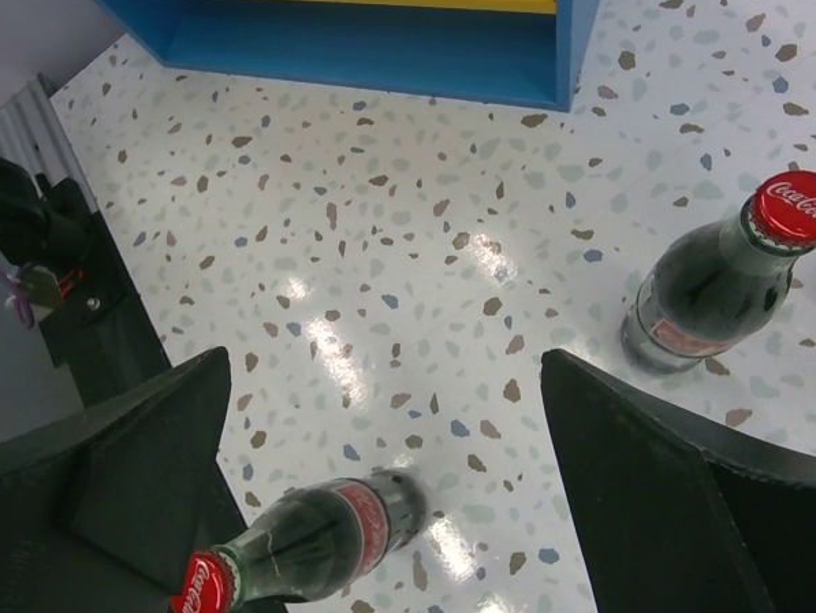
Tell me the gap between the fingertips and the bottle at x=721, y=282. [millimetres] 179 millimetres.
